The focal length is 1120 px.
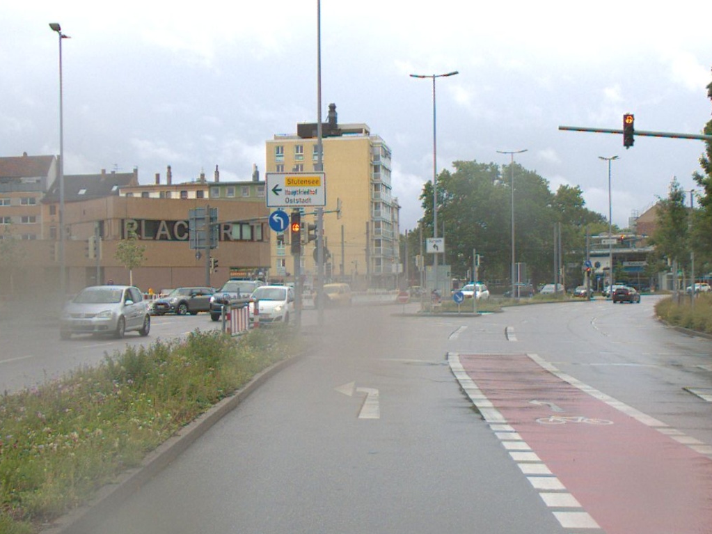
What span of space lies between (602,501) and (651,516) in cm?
56

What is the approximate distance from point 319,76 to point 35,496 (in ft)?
110

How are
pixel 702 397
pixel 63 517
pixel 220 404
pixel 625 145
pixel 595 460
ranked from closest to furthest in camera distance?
pixel 63 517 → pixel 595 460 → pixel 220 404 → pixel 702 397 → pixel 625 145

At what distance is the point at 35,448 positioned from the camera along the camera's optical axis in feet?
27.8

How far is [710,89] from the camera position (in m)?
70.2

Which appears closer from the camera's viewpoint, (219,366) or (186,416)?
(186,416)

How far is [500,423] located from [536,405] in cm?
240

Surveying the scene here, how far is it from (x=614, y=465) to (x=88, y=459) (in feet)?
15.4

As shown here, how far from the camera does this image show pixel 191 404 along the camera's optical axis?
42.4ft

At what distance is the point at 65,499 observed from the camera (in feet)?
23.0

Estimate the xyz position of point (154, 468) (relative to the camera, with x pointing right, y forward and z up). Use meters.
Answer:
(-1.60, 8.89, -1.53)

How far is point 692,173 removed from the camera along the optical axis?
1534 inches

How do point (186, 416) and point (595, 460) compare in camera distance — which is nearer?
point (595, 460)

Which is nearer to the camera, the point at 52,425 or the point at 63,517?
the point at 63,517

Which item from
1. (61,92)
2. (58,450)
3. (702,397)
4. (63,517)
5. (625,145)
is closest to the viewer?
(63,517)

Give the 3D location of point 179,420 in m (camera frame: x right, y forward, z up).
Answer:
(-1.80, 11.39, -1.49)

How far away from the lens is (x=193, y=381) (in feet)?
46.8

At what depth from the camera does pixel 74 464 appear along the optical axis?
313 inches

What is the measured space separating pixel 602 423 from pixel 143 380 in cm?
531

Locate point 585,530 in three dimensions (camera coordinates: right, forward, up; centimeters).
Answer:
(146, 717, -161)

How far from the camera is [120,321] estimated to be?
3163cm

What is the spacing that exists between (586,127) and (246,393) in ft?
59.8

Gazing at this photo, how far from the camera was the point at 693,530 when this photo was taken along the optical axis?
7.21m
